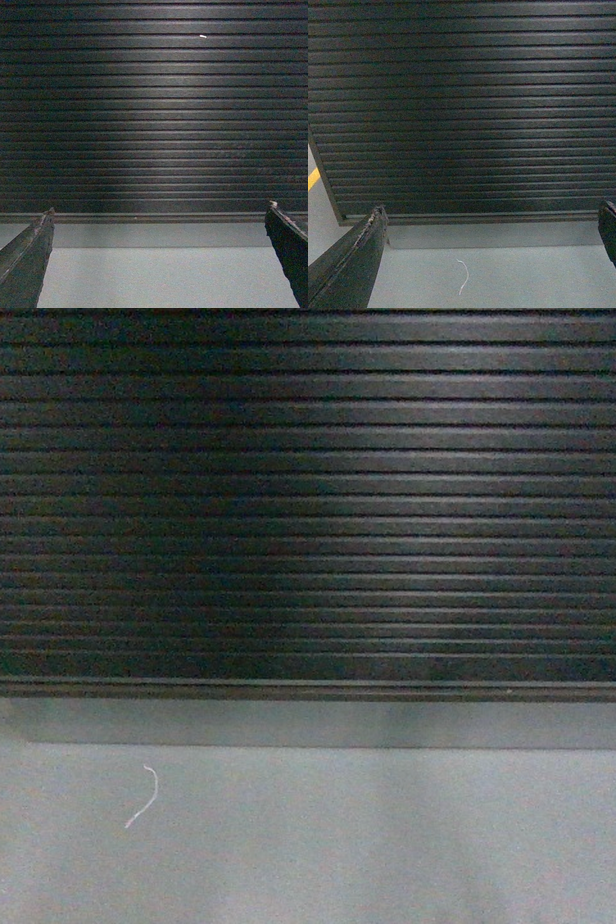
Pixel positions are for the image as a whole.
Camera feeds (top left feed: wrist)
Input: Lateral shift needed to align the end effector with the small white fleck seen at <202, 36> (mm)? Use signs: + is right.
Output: +104
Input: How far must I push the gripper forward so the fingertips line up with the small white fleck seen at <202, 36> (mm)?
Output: 415
